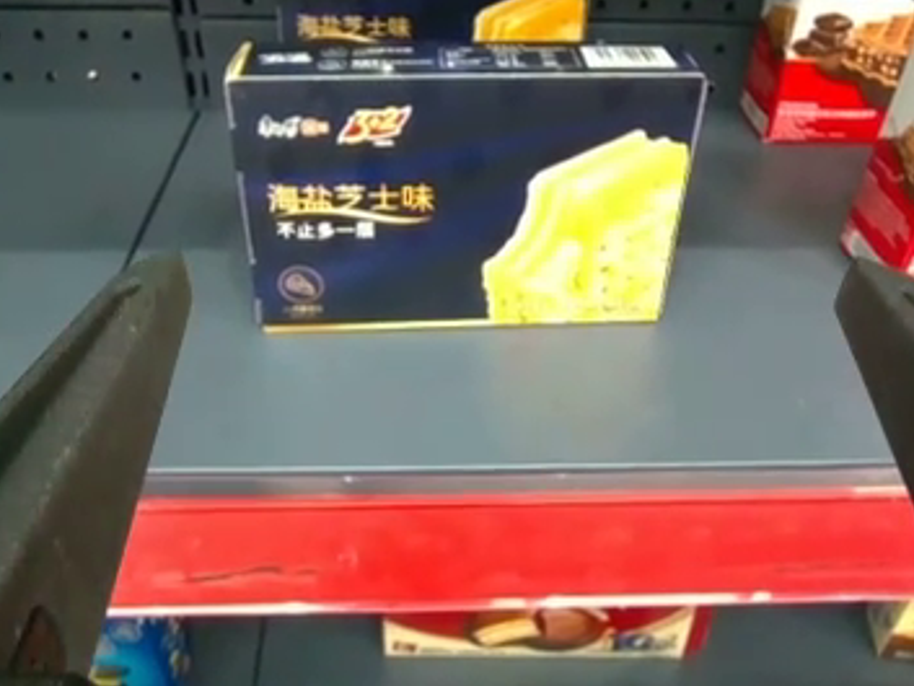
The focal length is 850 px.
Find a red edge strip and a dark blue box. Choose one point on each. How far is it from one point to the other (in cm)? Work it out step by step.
Red edge strip: pixel (392, 552), depth ≈ 27.0 cm
Dark blue box: pixel (467, 169), depth ≈ 28.8 cm
Difference in the image plane ≈ 12.7 cm
Depth difference = 28.8 - 27.0 = 1.8 cm
Total distance = sqrt(difference in the image plane^2 + depth difference^2) = sqrt(12.7^2 + 1.8^2) = 12.8 cm
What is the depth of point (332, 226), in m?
0.296
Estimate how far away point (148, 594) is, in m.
0.272
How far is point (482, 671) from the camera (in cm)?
60.7
